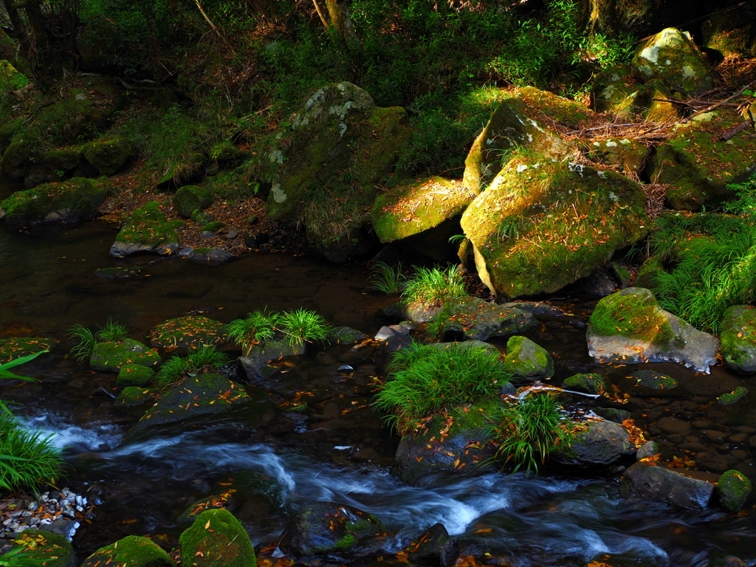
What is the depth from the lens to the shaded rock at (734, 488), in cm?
380.5
